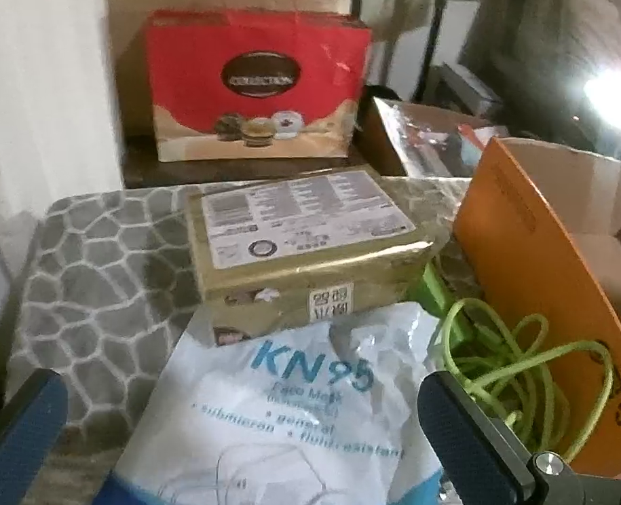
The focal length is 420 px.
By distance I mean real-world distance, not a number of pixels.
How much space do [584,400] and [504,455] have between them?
0.167 meters

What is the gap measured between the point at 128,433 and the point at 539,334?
236 mm

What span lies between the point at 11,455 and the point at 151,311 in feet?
0.622

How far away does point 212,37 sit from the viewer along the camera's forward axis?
0.517m

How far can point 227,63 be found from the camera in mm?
550

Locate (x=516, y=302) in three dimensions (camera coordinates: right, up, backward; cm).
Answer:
(14.2, -3.3, -26.1)

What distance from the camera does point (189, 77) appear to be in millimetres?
555

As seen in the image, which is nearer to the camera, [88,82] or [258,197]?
[258,197]

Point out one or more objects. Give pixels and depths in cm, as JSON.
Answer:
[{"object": "mask pack", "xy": [286, 442], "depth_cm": 20.1}]

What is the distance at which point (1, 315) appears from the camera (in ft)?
1.239

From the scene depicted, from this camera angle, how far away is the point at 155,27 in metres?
0.486

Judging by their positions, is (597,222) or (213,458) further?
(597,222)

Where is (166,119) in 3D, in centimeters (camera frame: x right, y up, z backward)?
(-21.9, 20.8, -60.1)

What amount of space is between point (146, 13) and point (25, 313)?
20.71 inches

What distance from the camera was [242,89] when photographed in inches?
23.19

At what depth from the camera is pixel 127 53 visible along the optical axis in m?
0.584

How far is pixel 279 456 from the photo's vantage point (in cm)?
19.5

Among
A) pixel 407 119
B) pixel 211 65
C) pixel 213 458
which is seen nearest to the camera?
pixel 213 458
